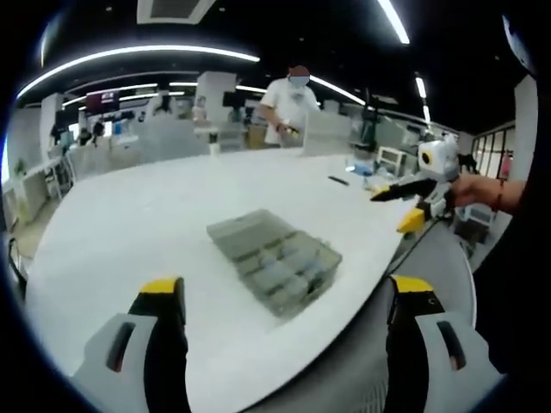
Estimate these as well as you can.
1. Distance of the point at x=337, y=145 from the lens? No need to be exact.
156 cm
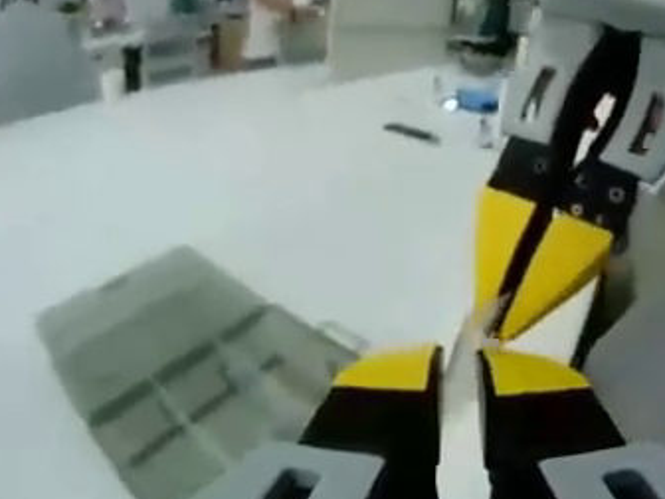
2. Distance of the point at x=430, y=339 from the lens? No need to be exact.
33 cm
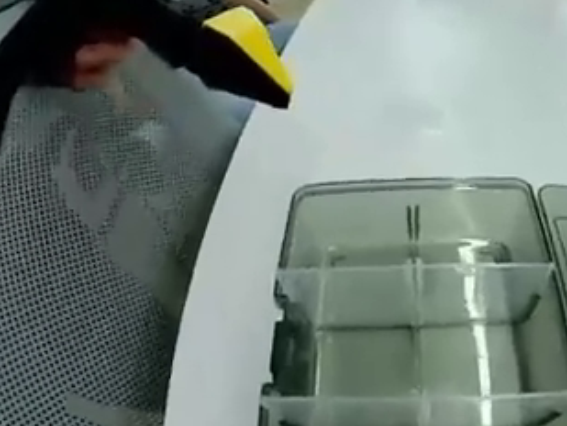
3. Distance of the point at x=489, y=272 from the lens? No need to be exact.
13 cm
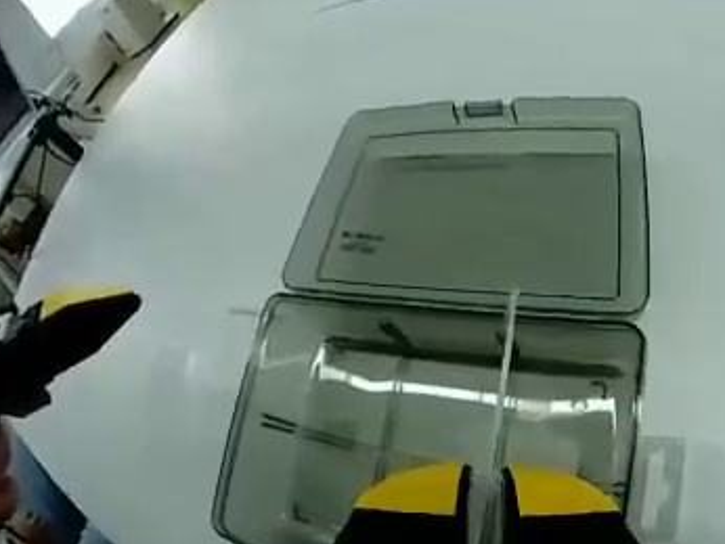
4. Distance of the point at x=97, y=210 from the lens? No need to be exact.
48 cm
